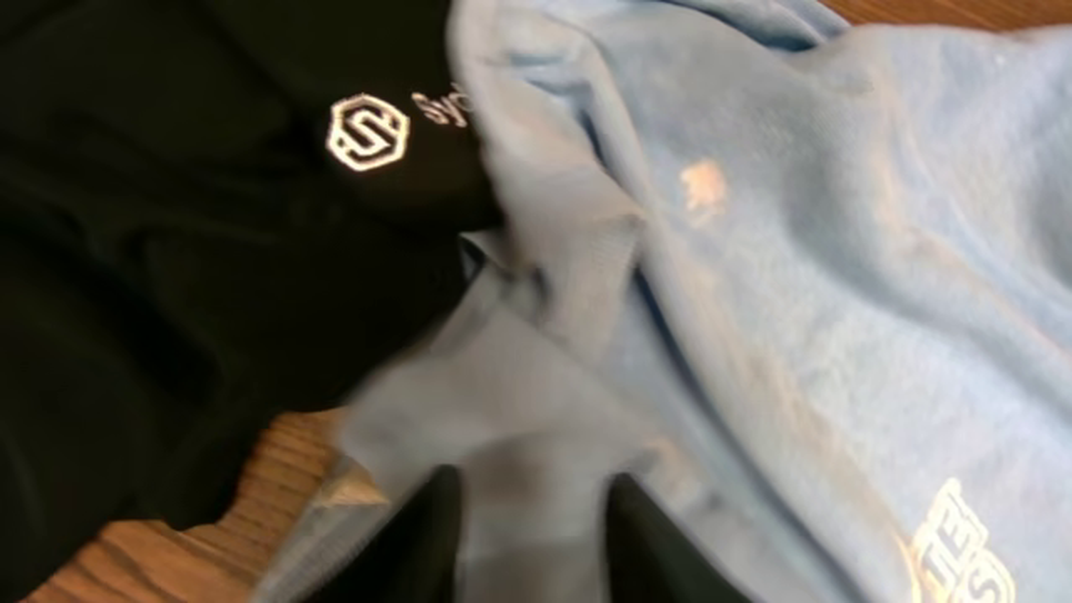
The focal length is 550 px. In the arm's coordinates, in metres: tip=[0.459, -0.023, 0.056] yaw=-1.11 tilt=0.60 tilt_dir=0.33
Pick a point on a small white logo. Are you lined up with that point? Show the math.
Small white logo: pixel (371, 124)
Where the gripper would land if it went straight down: (518, 460)
Error right in the picture ≈ -0.036 m
Error up in the picture ≈ 0.077 m
Picture right, in the arm's axes = (cos(yaw), sin(yaw)) = (cos(-1.11), sin(-1.11)) = (0.445, -0.896)
Picture up, in the arm's axes = (-sin(yaw), cos(yaw)) = (0.896, 0.445)
Move = error right × picture right + error up × picture up = -0.036 × (0.445, -0.896) + 0.077 × (0.896, 0.445) = (0.053, 0.067) m
New position = tip + move = (0.459, -0.023) + (0.053, 0.067) = (0.512, 0.044) m
Distance to move = √(0.053² + 0.067²) = 0.085 m
Lined up (within 0.02 m)? 0.085 ≥ 0.02, so no
